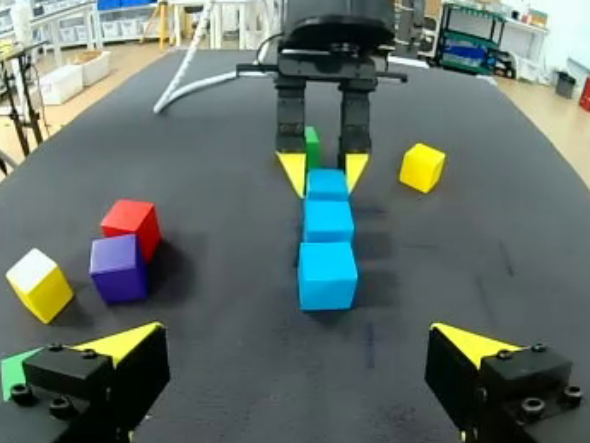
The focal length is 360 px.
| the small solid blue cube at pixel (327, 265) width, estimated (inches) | 1.3 |
